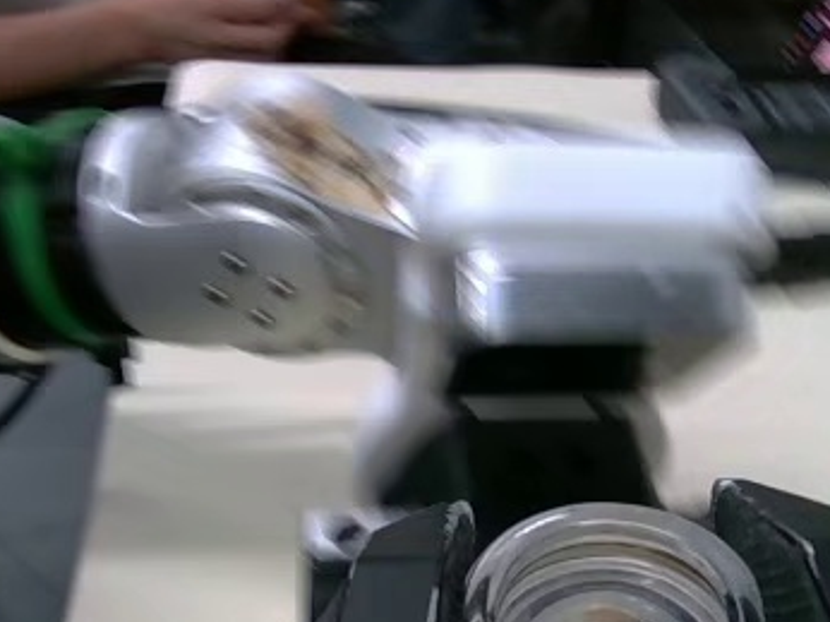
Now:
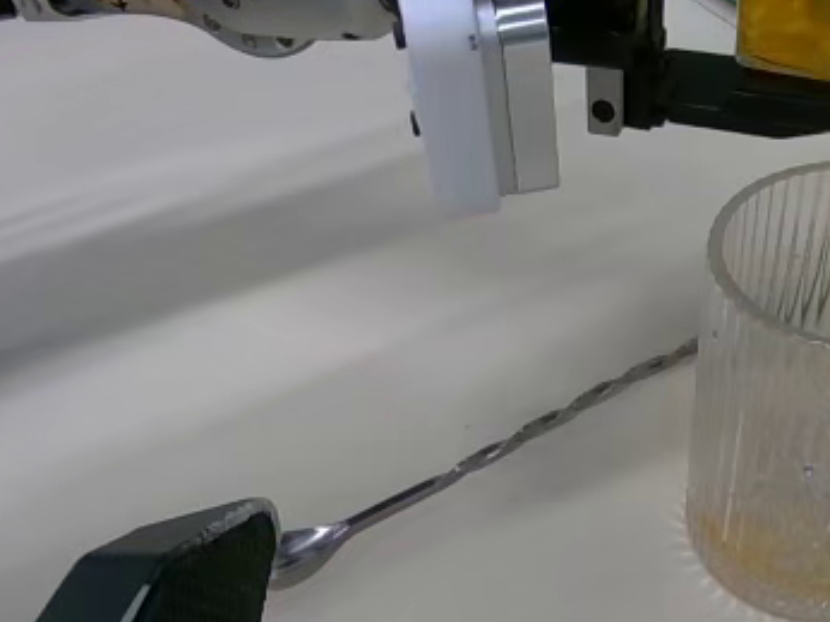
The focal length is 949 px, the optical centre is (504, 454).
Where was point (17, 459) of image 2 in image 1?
[175, 620]
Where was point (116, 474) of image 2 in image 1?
out of view
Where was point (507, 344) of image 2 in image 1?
out of view
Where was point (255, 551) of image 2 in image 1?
on the gripper
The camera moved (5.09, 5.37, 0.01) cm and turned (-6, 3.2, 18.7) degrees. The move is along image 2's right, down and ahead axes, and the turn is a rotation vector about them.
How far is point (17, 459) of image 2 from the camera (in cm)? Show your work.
Same point in image 1: (175, 620)
Lens distortion: small
With the camera's turn undone = (175, 620) rotated by (6, -3.2, -18.7) degrees = (177, 628)
Parallax in y = 628 − 459 = 169 px
Pixels from centre = 628 − 454 = 174 px
Depth = (focal length × move down − pixels from centre × move ahead) ÷ parallax = (949 × 5.37 − 174 × 0.01) ÷ 169 = (5096.13 − 1.74) ÷ 169 = 5094.39 ÷ 169 = 30.1 cm
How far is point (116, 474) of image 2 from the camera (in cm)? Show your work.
Same point in image 1: out of view, so can't triangulate
Estimated depth ≈ 29.2 cm
